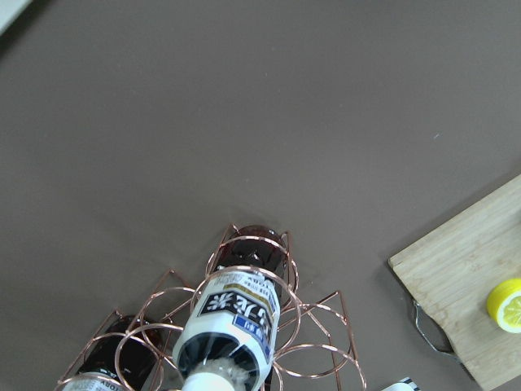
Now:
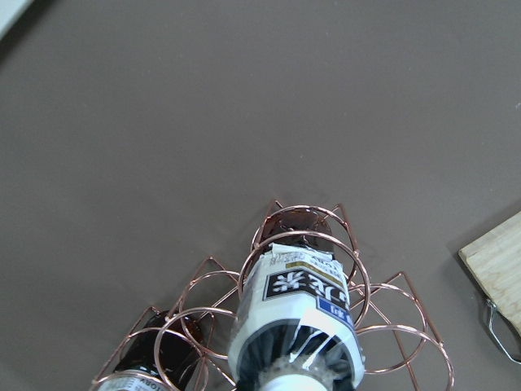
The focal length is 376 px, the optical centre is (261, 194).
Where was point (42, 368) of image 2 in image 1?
[12, 370]
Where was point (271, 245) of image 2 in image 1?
[218, 268]
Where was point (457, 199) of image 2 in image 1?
[386, 215]
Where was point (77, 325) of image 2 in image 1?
[45, 330]
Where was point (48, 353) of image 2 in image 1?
[17, 356]
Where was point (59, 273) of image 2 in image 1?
[26, 283]
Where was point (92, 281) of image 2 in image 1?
[58, 290]
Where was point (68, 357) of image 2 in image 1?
[37, 359]
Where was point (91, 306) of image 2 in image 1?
[58, 313]
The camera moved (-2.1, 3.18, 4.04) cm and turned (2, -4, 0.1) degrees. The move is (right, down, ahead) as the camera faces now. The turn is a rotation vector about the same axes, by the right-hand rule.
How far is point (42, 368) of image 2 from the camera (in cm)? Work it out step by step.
Match in image 1: (12, 370)
Lens distortion: small
With the camera's turn undone = (12, 370) rotated by (-2, 4, -0.1) degrees = (45, 379)
Shift in y = 379 - 368 = 11 px
Pixels from centre = 379 - 194 = 185 px
Depth = (focal length * move down - pixels from centre * move ahead) / shift = (376 * 3.18 - 185 * 4.04) / 11 = (1195.68 - 747.4) / 11 = 448.28 / 11 = 40.8 cm
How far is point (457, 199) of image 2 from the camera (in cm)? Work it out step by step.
Match in image 1: (386, 215)
Lens distortion: small
With the camera's turn undone = (386, 215) rotated by (-2, 4, -0.1) degrees = (416, 229)
Shift in x = 416 - 457 = -41 px
Pixels from centre = 416 - 261 = 155 px
Depth = (focal length * move right - pixels from centre * move ahead) / shift = (376 * (-2.1) - 155 * 4.04) / (-41) = (-789.6 - 626.2) / (-41) = -1415.8 / (-41) = 34.5 cm
